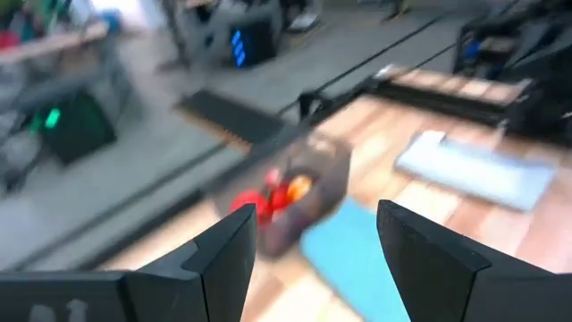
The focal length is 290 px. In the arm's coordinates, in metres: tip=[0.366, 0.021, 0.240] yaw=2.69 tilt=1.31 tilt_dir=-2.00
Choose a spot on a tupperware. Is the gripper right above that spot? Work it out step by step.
Tupperware: at (310, 195)
Where the gripper would land: below the image
Offset right in the image ≈ 0.001 m
Offset up in the image ≈ 0.207 m
Image right, in the arm's axes = (cos(yaw), sin(yaw)) = (cos(2.69), sin(2.69)) = (-0.900, 0.436)
Image up, in the arm's axes = (-sin(yaw), cos(yaw)) = (-0.436, -0.900)
Move = offset right · image right + offset up · image up = 0.001 · (-0.900, 0.436) + 0.207 · (-0.436, -0.900) = (-0.091, -0.186) m
Goal = tip + move = (0.366, 0.021) + (-0.091, -0.186) = (0.275, -0.165) m
Distance to move = √((-0.091)² + (-0.186)²) = 0.207 m
Lined up (within 0.02 m)? 0.207 ≥ 0.02, so no
